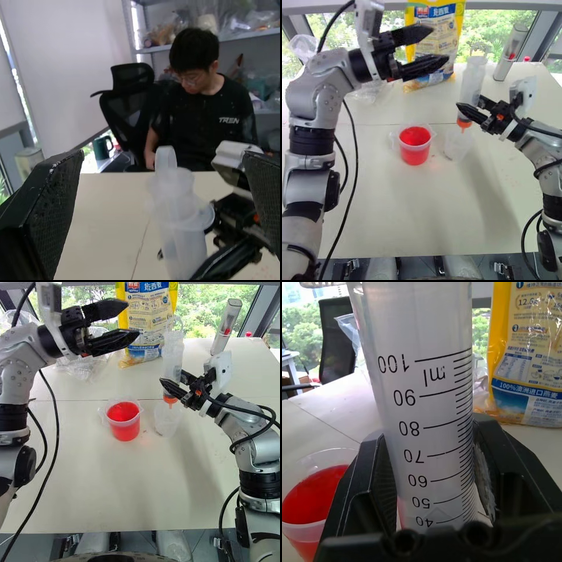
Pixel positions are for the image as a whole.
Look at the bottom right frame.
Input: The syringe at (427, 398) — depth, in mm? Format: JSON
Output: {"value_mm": 65}
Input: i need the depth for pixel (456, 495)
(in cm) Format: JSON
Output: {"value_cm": 8.2}
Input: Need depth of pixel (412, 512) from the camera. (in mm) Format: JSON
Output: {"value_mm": 83}
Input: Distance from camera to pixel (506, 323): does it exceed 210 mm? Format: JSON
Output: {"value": true}
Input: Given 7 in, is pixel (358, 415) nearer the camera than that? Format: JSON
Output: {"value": false}
